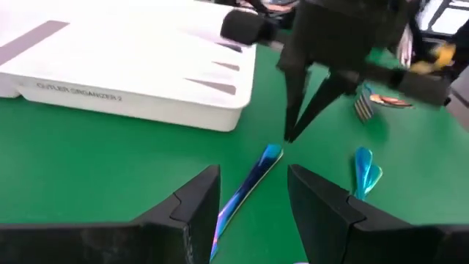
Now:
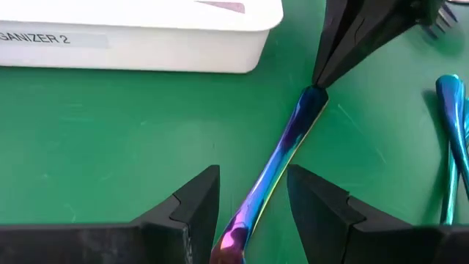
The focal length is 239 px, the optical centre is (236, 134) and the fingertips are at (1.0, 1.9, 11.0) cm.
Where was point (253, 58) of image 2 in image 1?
[231, 123]
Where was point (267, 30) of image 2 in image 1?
[240, 108]
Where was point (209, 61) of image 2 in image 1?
[201, 122]
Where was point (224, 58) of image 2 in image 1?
[211, 121]
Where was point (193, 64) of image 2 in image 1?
[189, 121]
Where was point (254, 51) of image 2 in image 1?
[232, 119]
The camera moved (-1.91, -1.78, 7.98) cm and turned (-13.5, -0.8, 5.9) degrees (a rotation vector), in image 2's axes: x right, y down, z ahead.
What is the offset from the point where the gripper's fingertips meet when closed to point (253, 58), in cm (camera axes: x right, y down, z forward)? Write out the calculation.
Match in image 1: (231, 123)
Lens distortion: small
Corrected for the turn = (231, 123) rotated by (13.5, 0.8, -5.9) degrees = (230, 65)
Shift in x = 230 - 253 = -23 px
Pixels from centre = 230 - 236 = -6 px
Depth = (focal length × move right - pixels from centre × move ahead) / shift = (239 × (-1.91) - (-6) × 7.98) / (-23) = (-456.49 - (-47.88)) / (-23) = -408.61 / (-23) = 17.8 cm
Right of the camera = (x - centre x) × depth / focal length = (253 - 236) × 17.8 / 239 = 1.3 cm
Down from the camera = (y - centre y) × depth / focal length = (58 - 134) × 17.8 / 239 = -5.7 cm
From the fingertips = (right, down, depth) - fingertips = (1.3, -5.7, 17.8) - (1.0, 1.9, 11.0) = (0.3, -7.6, 6.8) cm
Would the fingertips close on that exact spot? no
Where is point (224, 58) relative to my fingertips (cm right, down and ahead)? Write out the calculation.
Match in image 1: (211, 121)
Lens distortion: small
Corrected for the turn = (211, 121) rotated by (13.5, 0.8, -5.9) degrees = (209, 65)
Shift in x = 209 - 224 = -15 px
Pixels from centre = 209 - 236 = -27 px
Depth = (focal length × move right - pixels from centre × move ahead) / shift = (239 × (-1.91) - (-27) × 7.98) / (-15) = (-456.49 - (-215.46)) / (-15) = -241.03 / (-15) = 16.1 cm
Right of the camera = (x - centre x) × depth / focal length = (224 - 236) × 16.1 / 239 = -0.8 cm
Down from the camera = (y - centre y) × depth / focal length = (58 - 134) × 16.1 / 239 = -5.1 cm
From the fingertips = (right, down, depth) - fingertips = (-0.8, -5.1, 16.1) - (1.0, 1.9, 11.0) = (-1.8, -7.0, 5.1) cm
Would the fingertips close on that exact spot? no
